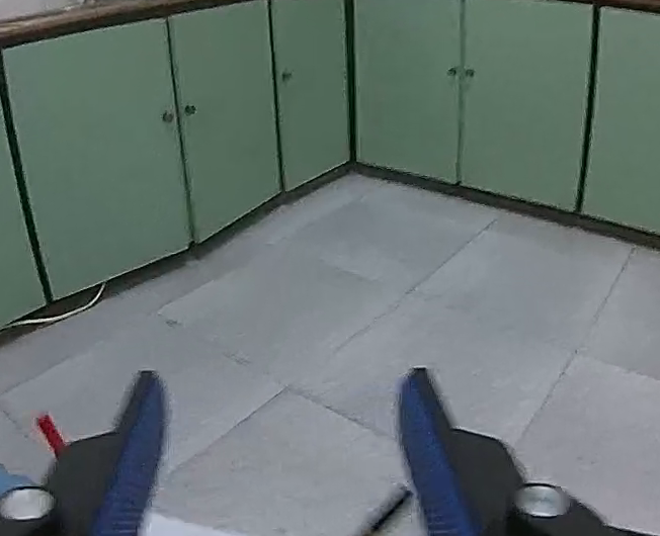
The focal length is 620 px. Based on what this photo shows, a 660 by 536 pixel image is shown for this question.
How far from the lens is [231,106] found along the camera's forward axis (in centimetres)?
182.7

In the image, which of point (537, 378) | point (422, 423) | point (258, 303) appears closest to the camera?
point (422, 423)

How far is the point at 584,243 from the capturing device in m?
1.889

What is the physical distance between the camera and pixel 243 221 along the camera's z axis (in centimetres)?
210.2

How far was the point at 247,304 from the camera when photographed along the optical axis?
1643 millimetres

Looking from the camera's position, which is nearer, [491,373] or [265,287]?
[491,373]

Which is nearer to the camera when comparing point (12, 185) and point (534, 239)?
point (12, 185)

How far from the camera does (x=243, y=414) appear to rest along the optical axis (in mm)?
1263

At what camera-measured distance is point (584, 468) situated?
1085mm

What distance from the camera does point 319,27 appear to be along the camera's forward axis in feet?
6.831

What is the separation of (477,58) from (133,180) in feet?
3.886

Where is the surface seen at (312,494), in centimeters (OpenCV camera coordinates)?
(-2.7, 40.8, 107.3)

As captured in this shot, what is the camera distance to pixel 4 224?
1.352 metres

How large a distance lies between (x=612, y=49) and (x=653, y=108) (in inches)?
8.53

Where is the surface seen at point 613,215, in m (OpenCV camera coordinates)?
(0.933, -0.157, 1.889)

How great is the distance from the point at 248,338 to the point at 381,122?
3.817 ft

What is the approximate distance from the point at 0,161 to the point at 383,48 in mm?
1420

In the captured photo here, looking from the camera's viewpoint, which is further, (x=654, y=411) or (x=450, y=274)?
(x=450, y=274)

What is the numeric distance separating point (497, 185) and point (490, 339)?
831mm

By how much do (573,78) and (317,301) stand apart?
1054mm

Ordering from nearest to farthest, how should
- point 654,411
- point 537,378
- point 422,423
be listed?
point 422,423, point 654,411, point 537,378

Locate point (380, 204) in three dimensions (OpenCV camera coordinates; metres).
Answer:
(0.180, -0.224, 2.217)

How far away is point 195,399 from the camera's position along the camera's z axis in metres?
1.304
